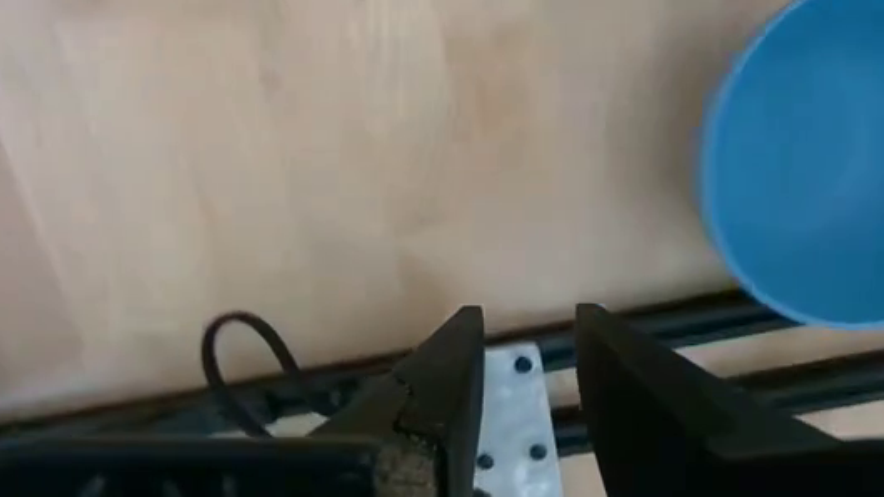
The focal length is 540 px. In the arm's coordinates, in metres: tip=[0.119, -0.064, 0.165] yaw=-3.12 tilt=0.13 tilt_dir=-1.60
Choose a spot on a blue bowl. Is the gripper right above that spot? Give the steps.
Blue bowl: pixel (856, 164)
Where the gripper would land: (492, 192)
Offset right in the image ≈ 0.188 m
Offset up in the image ≈ 0.015 m
Image right, in the arm's axes = (cos(yaw), sin(yaw)) = (cos(-3.12), sin(-3.12)) = (-1.000, -0.022)
Image up, in the arm's axes = (-sin(yaw), cos(yaw)) = (0.022, -1.000)
Move = offset right * image right + offset up * image up = 0.188 * (-1.000, -0.022) + 0.015 * (0.022, -1.000) = (-0.188, -0.019) m
New position = tip + move = (0.119, -0.064) + (-0.188, -0.019) = (-0.069, -0.083) m
Distance to move = sqrt((-0.188)^2 + (-0.019)^2) = 0.189 m
Lined up (within 0.02 m)? 0.189 >= 0.02, so no
